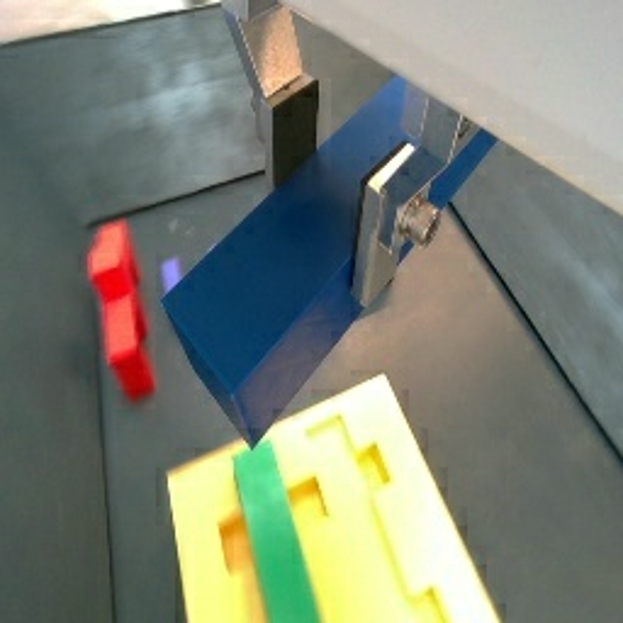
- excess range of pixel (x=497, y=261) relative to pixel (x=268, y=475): 0.218 metres
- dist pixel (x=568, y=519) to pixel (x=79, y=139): 0.720 metres
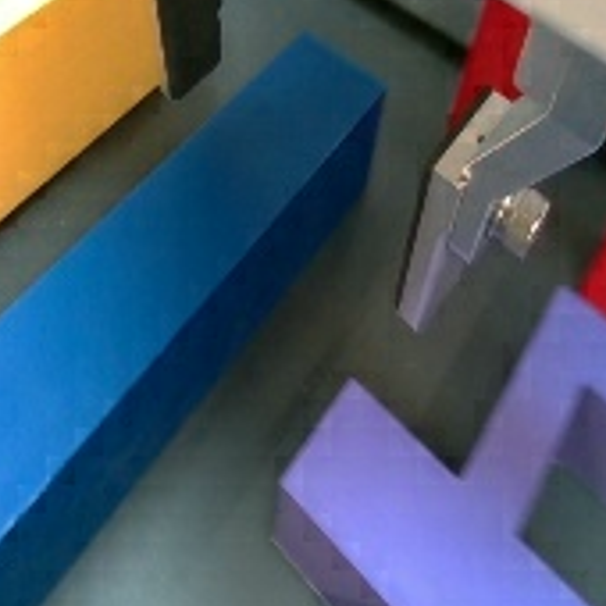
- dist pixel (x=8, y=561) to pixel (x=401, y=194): 0.167 metres
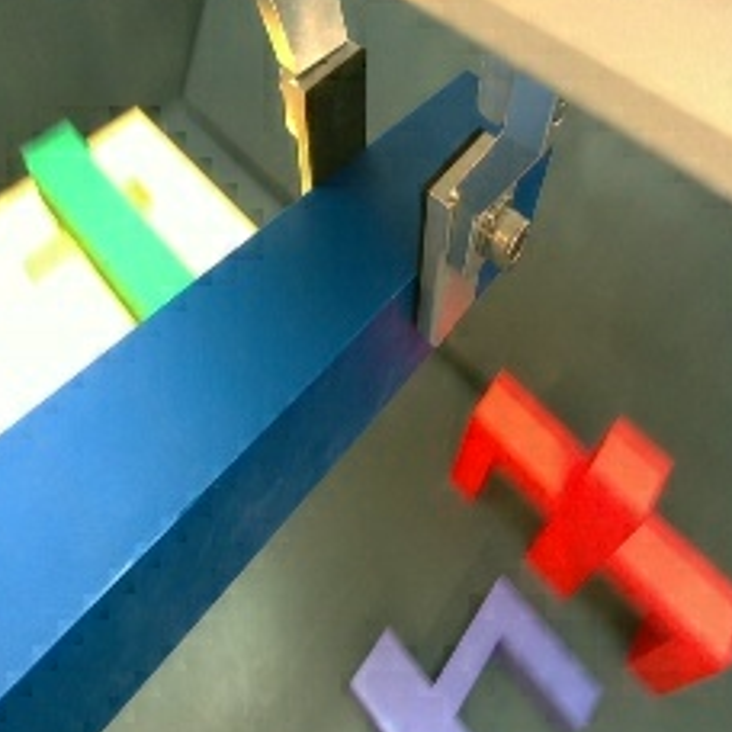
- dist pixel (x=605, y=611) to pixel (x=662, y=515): 0.063 metres
